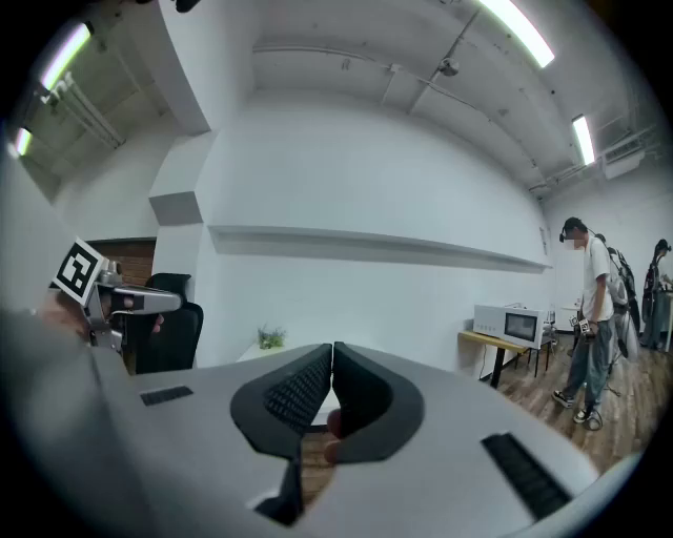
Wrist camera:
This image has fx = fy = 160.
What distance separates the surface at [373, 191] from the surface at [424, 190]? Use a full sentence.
distance from the surface at [373, 191] to the surface at [424, 190] is roughly 48.3 centimeters
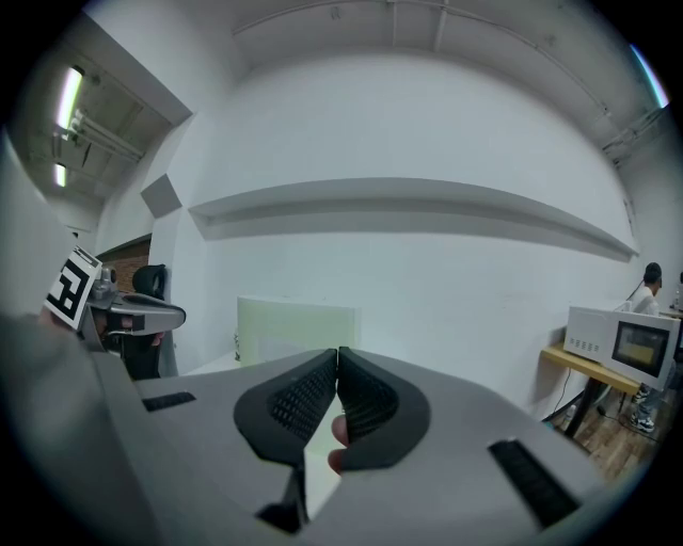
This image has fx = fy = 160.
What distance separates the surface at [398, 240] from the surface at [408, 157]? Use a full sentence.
distance from the surface at [398, 240] to the surface at [408, 157] is roughly 33.5 centimeters
